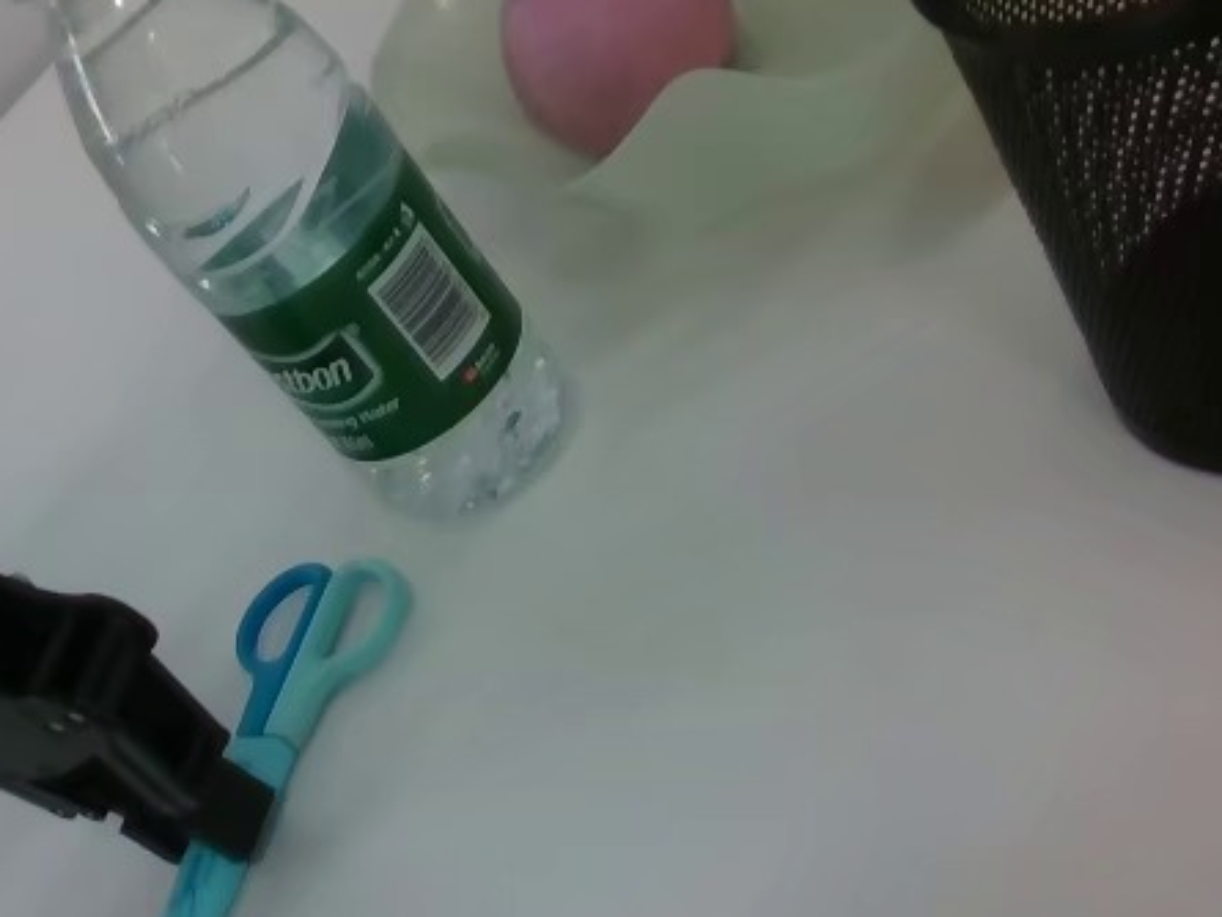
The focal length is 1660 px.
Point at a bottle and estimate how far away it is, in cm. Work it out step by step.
Position in the image: (325, 262)
Endpoints: (186, 286), (395, 135)
Size in pixels = sqrt((395 - 186)^2 + (286 - 135)^2) = 258 px
Real size: about 5.7 cm
Distance from the camera = focal length * real size / size in pixels = 1660 * 5.7 / 258 = 36.7 cm
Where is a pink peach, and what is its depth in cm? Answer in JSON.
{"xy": [611, 39], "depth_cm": 43.3}
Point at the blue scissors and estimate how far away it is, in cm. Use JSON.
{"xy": [264, 753], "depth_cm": 40.0}
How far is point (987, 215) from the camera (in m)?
0.381
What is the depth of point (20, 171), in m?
0.766
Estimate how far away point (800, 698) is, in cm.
32.8
